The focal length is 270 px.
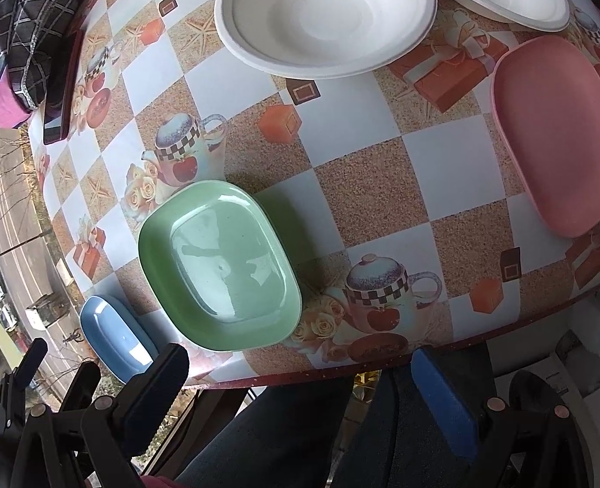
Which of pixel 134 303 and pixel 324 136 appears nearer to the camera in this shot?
pixel 324 136

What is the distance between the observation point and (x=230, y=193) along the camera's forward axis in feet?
0.64

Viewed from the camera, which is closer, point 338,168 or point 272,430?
point 338,168

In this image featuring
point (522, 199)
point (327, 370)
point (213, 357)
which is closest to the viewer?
point (522, 199)

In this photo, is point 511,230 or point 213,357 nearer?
point 511,230

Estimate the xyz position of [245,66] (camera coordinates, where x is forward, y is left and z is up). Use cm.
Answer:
(16.8, 4.0, 13.5)

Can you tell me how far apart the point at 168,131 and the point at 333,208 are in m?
0.15

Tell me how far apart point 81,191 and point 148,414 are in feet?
1.02

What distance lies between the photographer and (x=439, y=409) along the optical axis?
2.86 inches

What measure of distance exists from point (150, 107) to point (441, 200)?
0.25 metres

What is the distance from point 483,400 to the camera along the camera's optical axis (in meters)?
0.06

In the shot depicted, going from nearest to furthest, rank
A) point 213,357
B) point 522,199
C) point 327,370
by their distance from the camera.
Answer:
point 522,199, point 327,370, point 213,357

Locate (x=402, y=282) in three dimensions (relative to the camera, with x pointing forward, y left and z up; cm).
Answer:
(19.1, -7.8, -2.8)

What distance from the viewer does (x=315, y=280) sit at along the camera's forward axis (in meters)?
0.21

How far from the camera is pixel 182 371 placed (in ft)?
0.31

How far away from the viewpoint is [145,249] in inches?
8.46

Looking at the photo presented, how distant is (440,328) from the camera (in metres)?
0.19

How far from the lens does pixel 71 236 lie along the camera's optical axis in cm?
27.2

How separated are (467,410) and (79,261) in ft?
1.38

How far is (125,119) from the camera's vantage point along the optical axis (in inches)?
7.99

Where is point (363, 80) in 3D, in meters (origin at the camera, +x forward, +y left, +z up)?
(0.155, -0.042, 0.111)

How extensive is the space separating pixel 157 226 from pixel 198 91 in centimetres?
12.0

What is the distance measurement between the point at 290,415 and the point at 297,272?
8.70 inches
